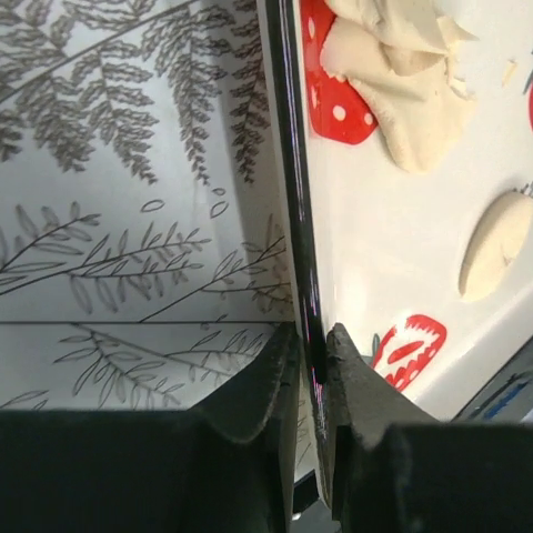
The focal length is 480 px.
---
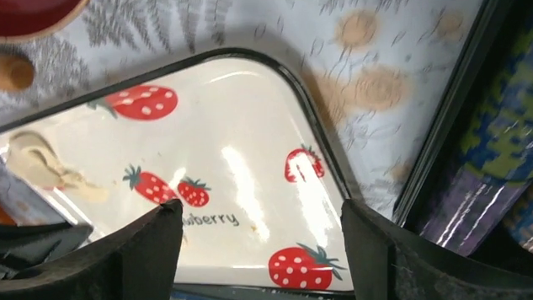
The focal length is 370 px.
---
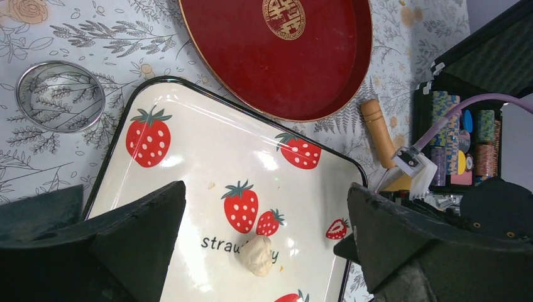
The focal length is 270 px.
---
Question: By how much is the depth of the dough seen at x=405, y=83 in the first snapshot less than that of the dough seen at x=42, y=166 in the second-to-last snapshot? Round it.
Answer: 25cm

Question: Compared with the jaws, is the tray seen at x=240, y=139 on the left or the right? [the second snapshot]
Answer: left

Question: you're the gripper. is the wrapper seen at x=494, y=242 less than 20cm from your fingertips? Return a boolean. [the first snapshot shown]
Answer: true

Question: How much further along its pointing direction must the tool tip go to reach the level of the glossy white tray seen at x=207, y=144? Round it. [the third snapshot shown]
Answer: 13cm

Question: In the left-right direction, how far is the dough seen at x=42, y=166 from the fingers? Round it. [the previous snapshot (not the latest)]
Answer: left: 23cm

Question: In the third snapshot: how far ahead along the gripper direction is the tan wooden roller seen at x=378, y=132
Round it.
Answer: 22cm

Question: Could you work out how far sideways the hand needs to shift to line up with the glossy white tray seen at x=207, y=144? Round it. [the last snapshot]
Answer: left: 7cm

